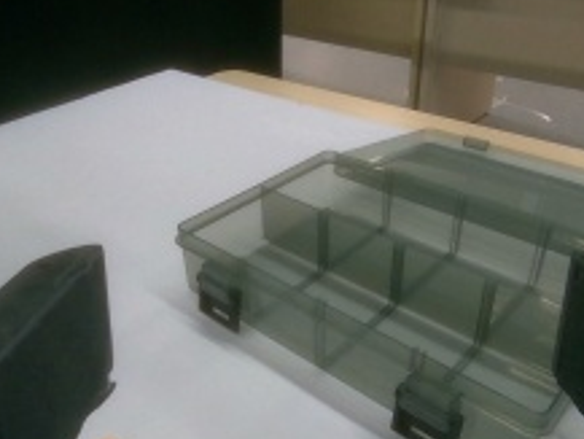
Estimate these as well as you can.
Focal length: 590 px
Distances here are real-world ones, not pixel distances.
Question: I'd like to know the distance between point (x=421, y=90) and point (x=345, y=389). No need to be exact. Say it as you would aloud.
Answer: one hundred sixty-two centimetres

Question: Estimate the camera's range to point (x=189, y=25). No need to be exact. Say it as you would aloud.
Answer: ninety-seven centimetres

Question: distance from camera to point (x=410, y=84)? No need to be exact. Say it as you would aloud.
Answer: one hundred seventy-eight centimetres

